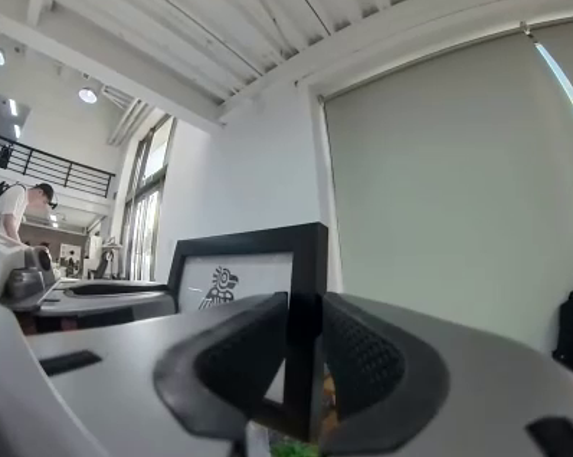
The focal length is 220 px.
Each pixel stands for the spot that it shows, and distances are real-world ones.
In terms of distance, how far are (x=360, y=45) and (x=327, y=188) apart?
1157 millimetres

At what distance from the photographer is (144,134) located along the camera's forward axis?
5902 millimetres

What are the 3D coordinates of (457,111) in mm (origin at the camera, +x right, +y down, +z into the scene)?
(1113, -722, 1037)

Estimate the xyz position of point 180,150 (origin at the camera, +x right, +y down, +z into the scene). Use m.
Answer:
(-1.590, -1.112, 2.932)

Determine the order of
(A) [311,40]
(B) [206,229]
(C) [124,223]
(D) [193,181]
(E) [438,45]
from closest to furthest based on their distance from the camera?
1. (E) [438,45]
2. (A) [311,40]
3. (B) [206,229]
4. (D) [193,181]
5. (C) [124,223]

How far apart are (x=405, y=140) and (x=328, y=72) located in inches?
33.20

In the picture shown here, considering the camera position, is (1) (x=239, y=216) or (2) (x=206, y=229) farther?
(2) (x=206, y=229)

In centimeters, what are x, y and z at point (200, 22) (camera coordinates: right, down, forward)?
(-72.2, -158.1, 119.3)

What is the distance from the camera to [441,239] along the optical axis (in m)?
1.105

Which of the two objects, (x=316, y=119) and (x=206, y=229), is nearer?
(x=316, y=119)

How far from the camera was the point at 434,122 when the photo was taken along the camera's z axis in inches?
44.81

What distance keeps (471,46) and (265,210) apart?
6.733 ft

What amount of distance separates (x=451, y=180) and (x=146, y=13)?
2522 millimetres

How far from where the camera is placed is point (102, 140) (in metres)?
5.787

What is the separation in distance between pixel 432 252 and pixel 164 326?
4.555ft

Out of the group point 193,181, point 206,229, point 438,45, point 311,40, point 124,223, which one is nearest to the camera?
point 438,45

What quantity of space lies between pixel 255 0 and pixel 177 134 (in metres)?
2.601

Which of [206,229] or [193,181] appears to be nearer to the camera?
[206,229]

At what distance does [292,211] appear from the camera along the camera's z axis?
151.5cm

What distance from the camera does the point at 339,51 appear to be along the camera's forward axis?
1326 mm

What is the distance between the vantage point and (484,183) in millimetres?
954

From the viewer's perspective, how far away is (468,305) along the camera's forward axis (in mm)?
979

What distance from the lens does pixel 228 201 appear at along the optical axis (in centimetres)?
200.6
